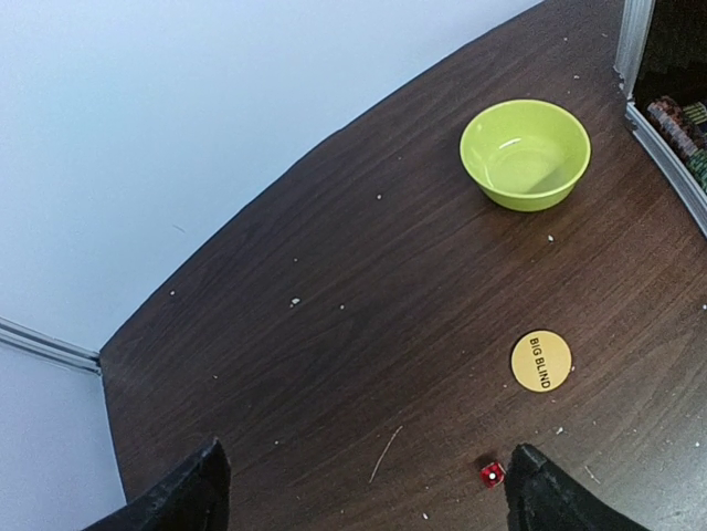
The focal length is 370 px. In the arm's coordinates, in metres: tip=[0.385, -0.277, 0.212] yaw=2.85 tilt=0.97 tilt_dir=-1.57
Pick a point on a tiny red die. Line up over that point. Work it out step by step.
Tiny red die: pixel (492, 475)
Where the gripper would land: (466, 458)
Error right in the picture ≈ 0.021 m
Error up in the picture ≈ -0.015 m
Picture right, in the arm's axes = (cos(yaw), sin(yaw)) = (cos(2.85), sin(2.85)) = (-0.958, 0.287)
Picture up, in the arm's axes = (-sin(yaw), cos(yaw)) = (-0.287, -0.958)
Move = error right × picture right + error up × picture up = 0.021 × (-0.958, 0.287) + (-0.015) × (-0.287, -0.958) = (-0.016, 0.020) m
Goal = tip + move = (0.385, -0.277) + (-0.016, 0.020) = (0.369, -0.257) m
Distance to move = √((-0.016)² + 0.020²) = 0.026 m
Lined up before the move (within 0.02 m)? 0.026 ≥ 0.02, so no
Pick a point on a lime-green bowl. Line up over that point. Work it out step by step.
Lime-green bowl: pixel (526, 149)
Where the gripper would land: (466, 458)
Error right in the picture ≈ 0.095 m
Error up in the picture ≈ 0.264 m
Picture right, in the arm's axes = (cos(yaw), sin(yaw)) = (cos(2.85), sin(2.85)) = (-0.958, 0.287)
Picture up, in the arm's axes = (-sin(yaw), cos(yaw)) = (-0.287, -0.958)
Move = error right × picture right + error up × picture up = 0.095 × (-0.958, 0.287) + 0.264 × (-0.287, -0.958) = (-0.167, -0.226) m
Goal = tip + move = (0.385, -0.277) + (-0.167, -0.226) = (0.218, -0.503) m
Distance to move = √((-0.167)² + (-0.226)²) = 0.281 m
Lined up before the move (within 0.02 m)? 0.281 ≥ 0.02, so no
